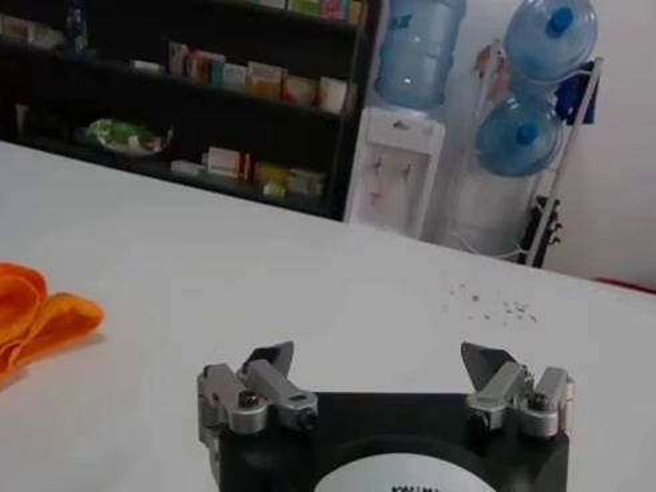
Of the spot at pixel (480, 274) and the spot at pixel (318, 150), which lies nearer to the camera?
=> spot at pixel (480, 274)
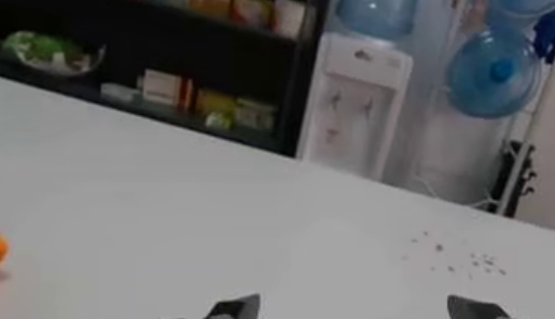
Of the spot at pixel (78, 41) and the spot at pixel (391, 291), which lies nearer to the camera?
=> spot at pixel (391, 291)
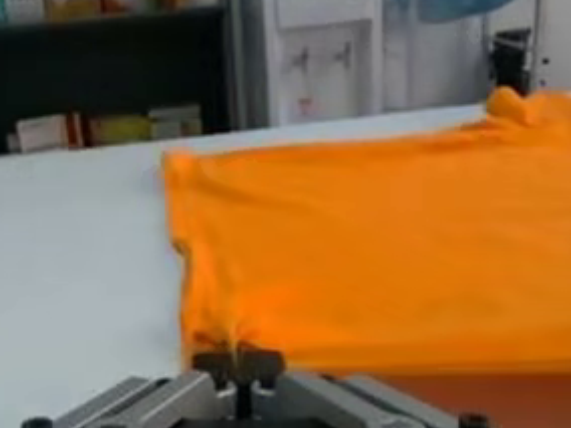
Of the spot at pixel (415, 195) and the spot at pixel (471, 276), which lies nearer to the camera?
=> spot at pixel (471, 276)
